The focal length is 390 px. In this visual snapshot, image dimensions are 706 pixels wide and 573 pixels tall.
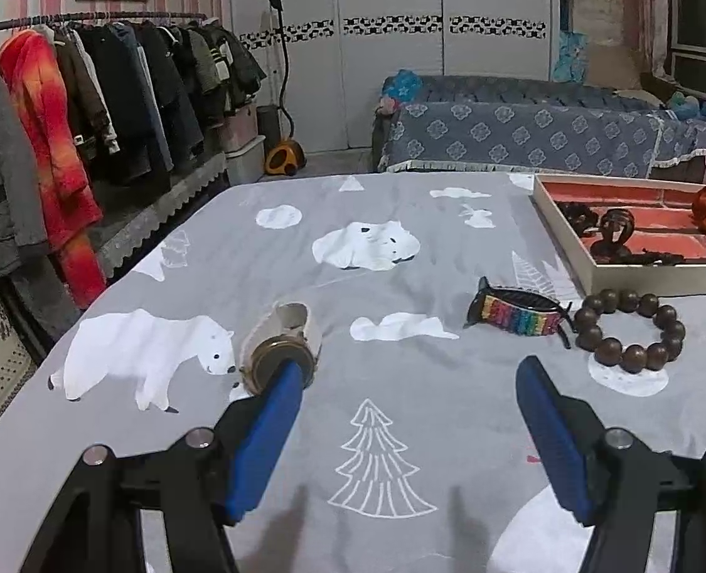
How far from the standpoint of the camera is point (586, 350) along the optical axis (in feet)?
0.782

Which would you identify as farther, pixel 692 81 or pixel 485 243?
pixel 692 81

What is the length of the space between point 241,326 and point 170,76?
66.87 inches

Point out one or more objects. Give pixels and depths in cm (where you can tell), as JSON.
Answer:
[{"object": "grey bedspread", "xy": [406, 538], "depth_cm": 15.6}, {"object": "watch", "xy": [281, 350]}, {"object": "wooden bead bracelet", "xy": [629, 329]}, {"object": "rainbow bracelet", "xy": [516, 315]}, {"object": "tray", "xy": [689, 281], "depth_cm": 25.0}]

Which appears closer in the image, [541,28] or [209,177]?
[209,177]

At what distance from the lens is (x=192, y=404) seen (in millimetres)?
240

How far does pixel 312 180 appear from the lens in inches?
23.03

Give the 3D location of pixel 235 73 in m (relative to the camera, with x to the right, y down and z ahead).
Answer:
(-0.803, -1.335, 2.132)

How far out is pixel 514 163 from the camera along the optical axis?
1.467m

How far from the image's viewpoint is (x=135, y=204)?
166.7cm

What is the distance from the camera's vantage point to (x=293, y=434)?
0.218m

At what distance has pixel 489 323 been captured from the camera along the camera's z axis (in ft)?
0.916

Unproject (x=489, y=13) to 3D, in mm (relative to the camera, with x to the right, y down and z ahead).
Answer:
(1134, -2412, 2624)

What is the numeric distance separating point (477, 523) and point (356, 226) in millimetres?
336

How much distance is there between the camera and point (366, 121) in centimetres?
333.5

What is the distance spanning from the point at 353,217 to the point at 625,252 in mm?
312

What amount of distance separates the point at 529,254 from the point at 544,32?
3.546 m
